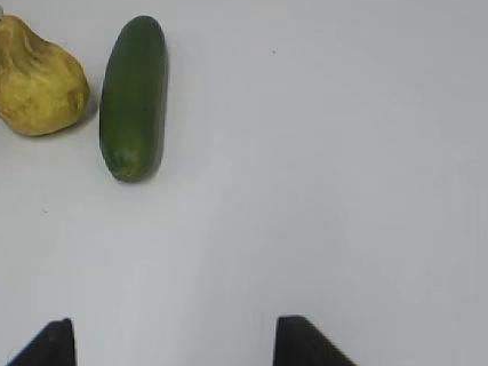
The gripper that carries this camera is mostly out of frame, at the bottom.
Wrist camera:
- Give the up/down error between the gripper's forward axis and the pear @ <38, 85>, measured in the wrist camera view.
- up 0.4 cm
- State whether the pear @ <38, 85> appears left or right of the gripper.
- left
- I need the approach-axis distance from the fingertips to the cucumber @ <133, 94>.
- 33.2 cm
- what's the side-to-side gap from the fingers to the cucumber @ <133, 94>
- left 2.5 cm
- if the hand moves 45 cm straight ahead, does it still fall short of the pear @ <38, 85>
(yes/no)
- no
